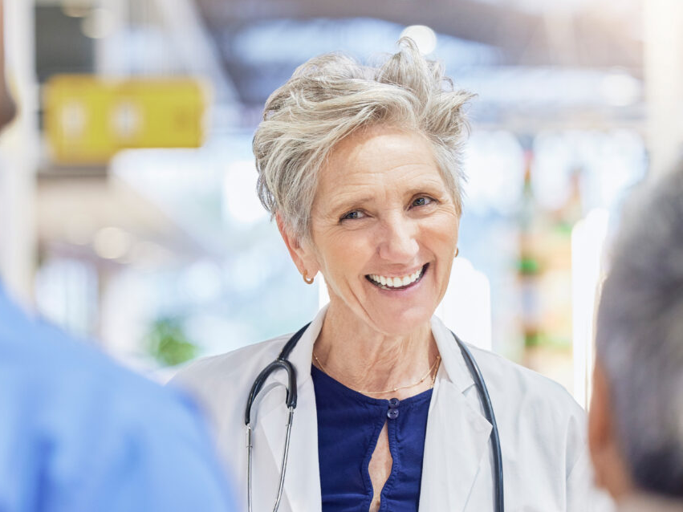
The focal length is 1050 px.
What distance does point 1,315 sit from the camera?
2.37 ft

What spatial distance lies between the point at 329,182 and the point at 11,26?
16.2 ft

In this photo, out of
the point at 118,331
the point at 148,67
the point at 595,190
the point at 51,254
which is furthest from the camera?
the point at 118,331

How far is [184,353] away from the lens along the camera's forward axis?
45.7 feet

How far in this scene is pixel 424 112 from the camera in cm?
193

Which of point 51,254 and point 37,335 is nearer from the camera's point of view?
point 37,335

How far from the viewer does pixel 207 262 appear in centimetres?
3282

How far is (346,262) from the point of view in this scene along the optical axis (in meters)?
1.90

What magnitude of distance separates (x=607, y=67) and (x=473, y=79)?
2.24 meters

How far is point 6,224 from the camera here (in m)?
6.42

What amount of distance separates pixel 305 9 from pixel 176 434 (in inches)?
586

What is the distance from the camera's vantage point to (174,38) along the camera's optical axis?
14.9m

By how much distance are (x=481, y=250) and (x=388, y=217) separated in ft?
31.4

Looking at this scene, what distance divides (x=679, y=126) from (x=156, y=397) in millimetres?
5088

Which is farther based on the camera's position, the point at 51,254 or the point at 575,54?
the point at 51,254

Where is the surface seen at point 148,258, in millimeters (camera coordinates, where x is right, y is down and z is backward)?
(-4975, 52, -26755)

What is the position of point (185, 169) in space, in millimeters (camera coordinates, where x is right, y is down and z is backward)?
(-2751, -1524, -18400)

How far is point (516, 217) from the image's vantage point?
7818 millimetres

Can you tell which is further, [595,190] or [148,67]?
[148,67]

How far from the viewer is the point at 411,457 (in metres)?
1.85

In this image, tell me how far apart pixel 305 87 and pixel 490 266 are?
8.56 metres

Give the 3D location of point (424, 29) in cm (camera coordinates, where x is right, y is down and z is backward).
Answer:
(127, -346, -1609)

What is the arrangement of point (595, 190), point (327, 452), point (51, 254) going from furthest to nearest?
point (51, 254) > point (595, 190) > point (327, 452)
